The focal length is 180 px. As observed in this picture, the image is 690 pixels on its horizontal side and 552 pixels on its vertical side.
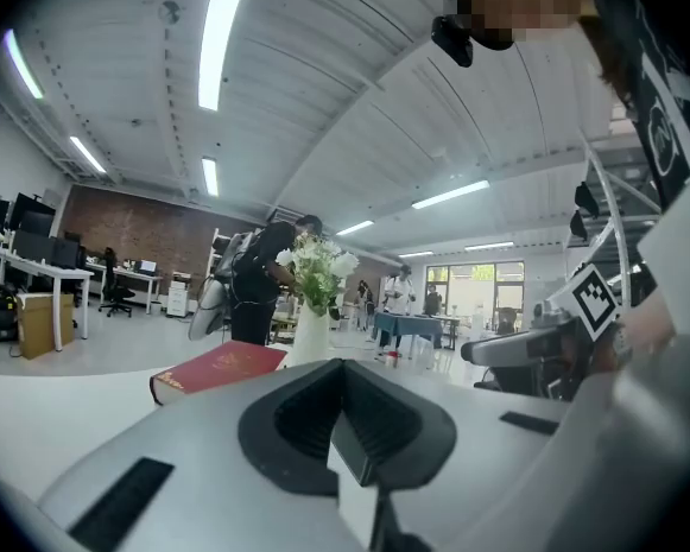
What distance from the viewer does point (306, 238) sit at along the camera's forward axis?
341 millimetres

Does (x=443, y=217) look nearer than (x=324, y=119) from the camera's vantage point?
No

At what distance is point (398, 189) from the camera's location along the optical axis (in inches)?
113.65

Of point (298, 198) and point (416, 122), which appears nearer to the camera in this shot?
point (416, 122)

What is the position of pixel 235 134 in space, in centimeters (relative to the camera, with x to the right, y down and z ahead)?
(-145.7, -191.5, 180.1)

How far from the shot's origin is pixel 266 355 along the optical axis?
405 mm

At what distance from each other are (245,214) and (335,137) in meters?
3.166

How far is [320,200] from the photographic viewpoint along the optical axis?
355.8cm

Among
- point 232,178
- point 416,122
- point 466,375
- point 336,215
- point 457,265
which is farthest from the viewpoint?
point 457,265

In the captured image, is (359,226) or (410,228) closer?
(359,226)

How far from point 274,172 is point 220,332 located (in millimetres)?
2965

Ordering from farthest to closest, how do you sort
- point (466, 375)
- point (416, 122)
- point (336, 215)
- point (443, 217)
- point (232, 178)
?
point (336, 215), point (443, 217), point (232, 178), point (466, 375), point (416, 122)

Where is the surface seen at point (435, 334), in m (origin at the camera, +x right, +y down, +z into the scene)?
(1.353, 0.871, 2.473)

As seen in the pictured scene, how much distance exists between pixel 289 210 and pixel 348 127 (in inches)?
103.05

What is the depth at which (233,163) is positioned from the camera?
2399 millimetres

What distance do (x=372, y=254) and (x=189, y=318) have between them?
475.4 cm

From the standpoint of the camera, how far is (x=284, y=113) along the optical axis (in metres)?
1.557

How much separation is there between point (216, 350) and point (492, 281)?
6.056 m

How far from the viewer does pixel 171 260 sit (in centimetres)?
305.5

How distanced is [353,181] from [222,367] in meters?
3.142

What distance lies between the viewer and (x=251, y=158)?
7.606 feet

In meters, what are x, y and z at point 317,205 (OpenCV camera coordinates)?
(-0.600, -1.561, 3.797)

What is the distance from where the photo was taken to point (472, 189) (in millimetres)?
2018
